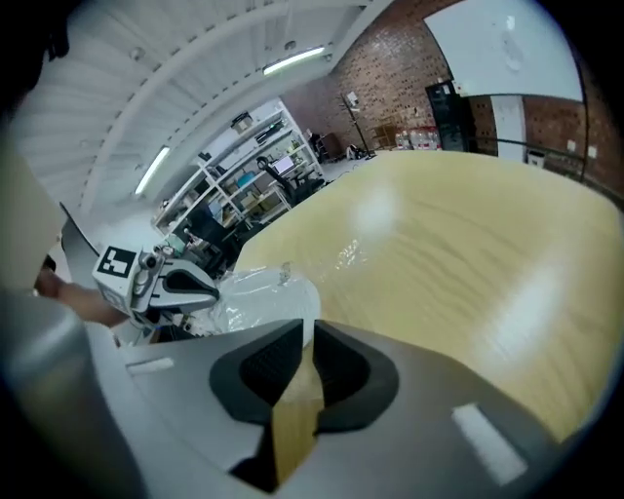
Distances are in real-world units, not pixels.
Between the spot at pixel (197, 233) and the spot at pixel (338, 318), the distance is 1.8 m.
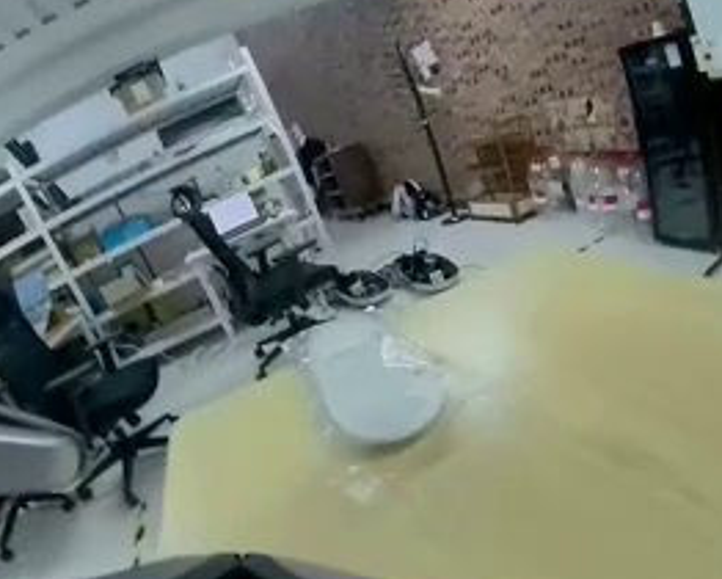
Between the spot at pixel (585, 403) and the spot at pixel (53, 108), the distance is 4.2 m.
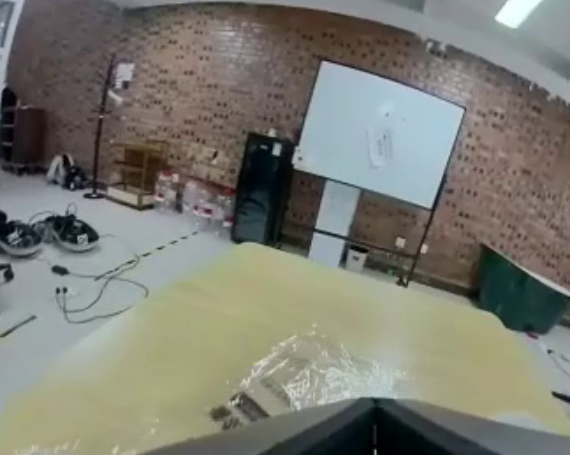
Between the spot at pixel (558, 206) and the spot at pixel (518, 169), the distance is 0.7 m.
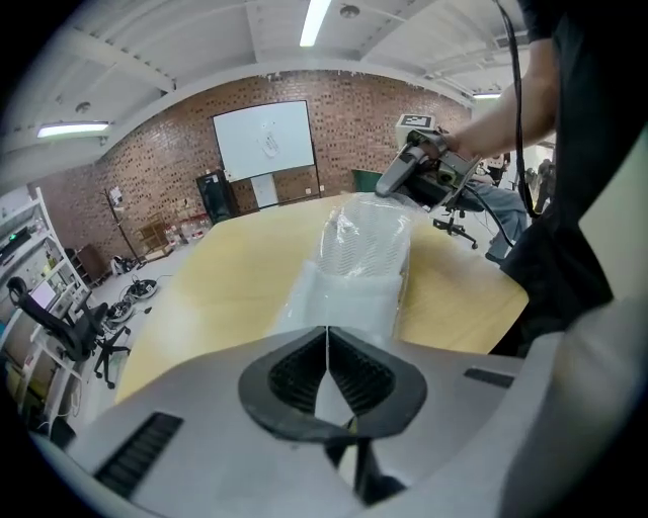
Between the spot at pixel (403, 336) and the spot at pixel (225, 192), the distance is 2.5 m.
